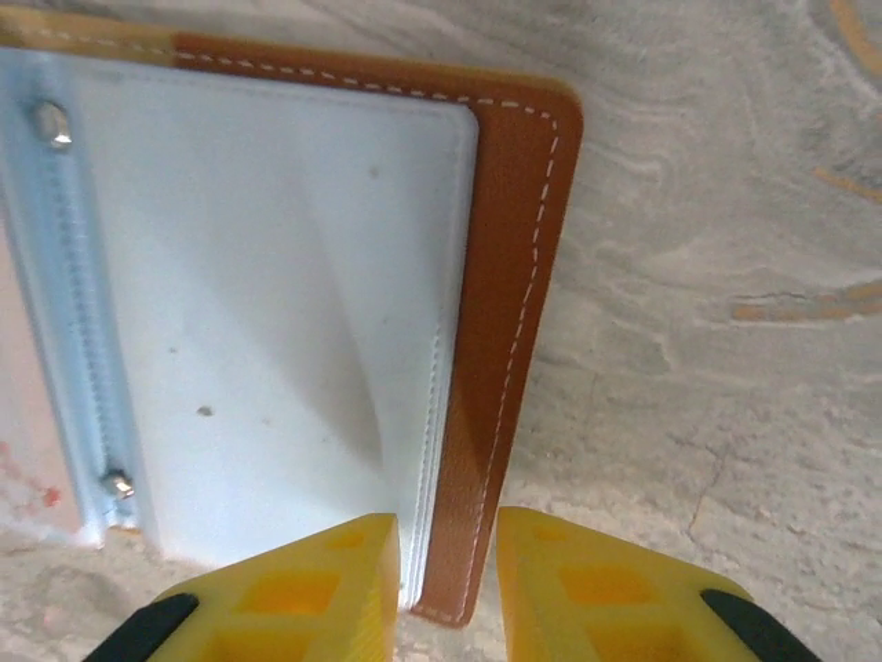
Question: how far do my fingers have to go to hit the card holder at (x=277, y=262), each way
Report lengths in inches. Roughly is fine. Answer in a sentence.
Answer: Reaching the card holder means the fingers travel 1 in left, 2 in up and 0 in forward.

